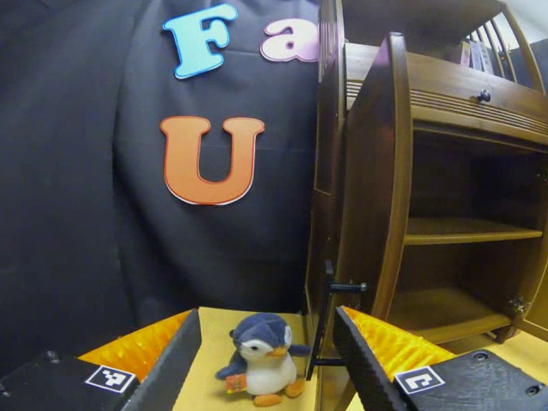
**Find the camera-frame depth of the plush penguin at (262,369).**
350 mm.

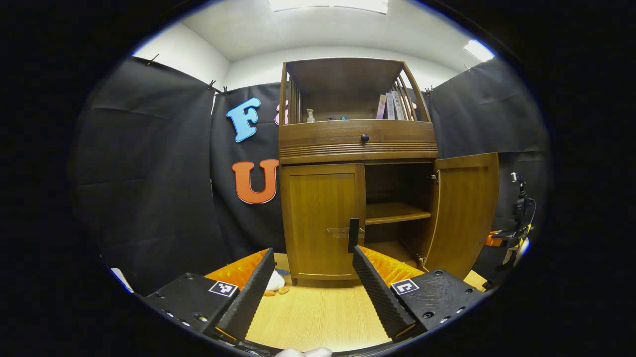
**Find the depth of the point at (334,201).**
493 mm.

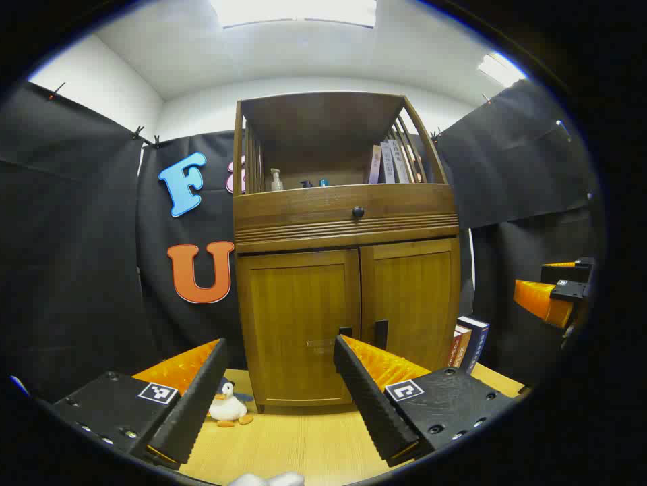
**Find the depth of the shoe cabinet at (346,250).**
469 mm.

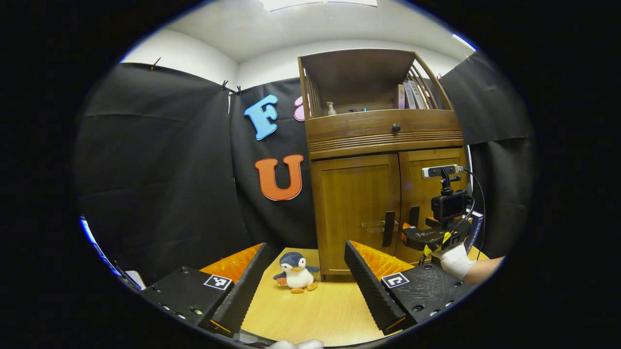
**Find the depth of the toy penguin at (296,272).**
474 mm.

